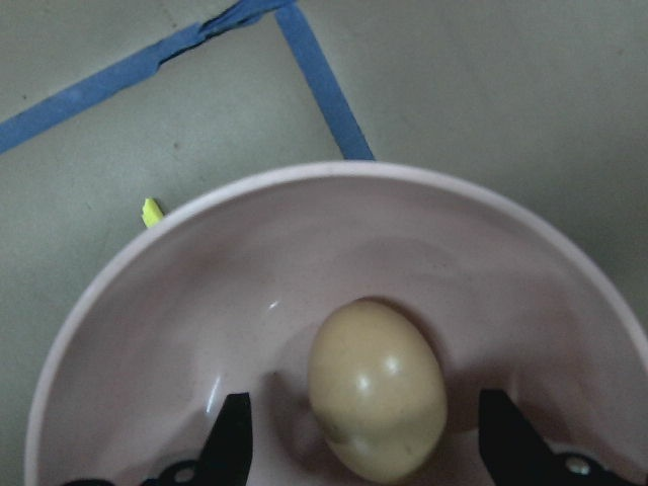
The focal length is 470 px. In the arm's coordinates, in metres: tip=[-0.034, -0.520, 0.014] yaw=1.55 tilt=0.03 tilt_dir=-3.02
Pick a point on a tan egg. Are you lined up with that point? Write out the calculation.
Tan egg: at (377, 400)
Going straight down, the gripper lands at: (363, 412)
Gap right in the picture ≈ 0.004 m
Gap up in the picture ≈ 0.011 m
Picture right, in the arm's axes = (cos(yaw), sin(yaw)) = (cos(1.55), sin(1.55)) = (0.021, 1.000)
Picture up, in the arm's axes = (-sin(yaw), cos(yaw)) = (-1.000, 0.021)
Move = gap right × picture right + gap up × picture up = 0.004 × (0.021, 1.000) + 0.011 × (-1.000, 0.021) = (-0.011, 0.004) m
New position = tip + move = (-0.034, -0.520) + (-0.011, 0.004) = (-0.045, -0.516) m
Distance to move = √((-0.011)² + 0.004²) = 0.012 m
Lined up (within 0.02 m)? 0.012 < 0.02, so yes
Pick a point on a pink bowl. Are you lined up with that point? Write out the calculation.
Pink bowl: at (305, 263)
Going straight down, the gripper lands at: (363, 412)
Gap right in the picture ≈ -0.018 m
Gap up in the picture ≈ 0.052 m
Picture right, in the arm's axes = (cos(yaw), sin(yaw)) = (cos(1.55), sin(1.55)) = (0.021, 1.000)
Picture up, in the arm's axes = (-sin(yaw), cos(yaw)) = (-1.000, 0.021)
Move = gap right × picture right + gap up × picture up = -0.018 × (0.021, 1.000) + 0.052 × (-1.000, 0.021) = (-0.052, -0.017) m
New position = tip + move = (-0.034, -0.520) + (-0.052, -0.017) = (-0.086, -0.537) m
Distance to move = √((-0.052)² + (-0.017)²) = 0.055 m
Lined up (within 0.02 m)? 0.055 ≥ 0.02, so no
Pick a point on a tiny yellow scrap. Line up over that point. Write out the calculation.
Tiny yellow scrap: at (150, 212)
Going straight down, the gripper lands at: (363, 412)
Gap right in the picture ≈ -0.075 m
Gap up in the picture ≈ 0.069 m
Picture right, in the arm's axes = (cos(yaw), sin(yaw)) = (cos(1.55), sin(1.55)) = (0.021, 1.000)
Picture up, in the arm's axes = (-sin(yaw), cos(yaw)) = (-1.000, 0.021)
Move = gap right × picture right + gap up × picture up = -0.075 × (0.021, 1.000) + 0.069 × (-1.000, 0.021) = (-0.071, -0.074) m
New position = tip + move = (-0.034, -0.520) + (-0.071, -0.074) = (-0.105, -0.594) m
Distance to move = √((-0.071)² + (-0.074)²) = 0.103 m
Lined up before moving (within 0.02 m)? 0.103 ≥ 0.02, so no
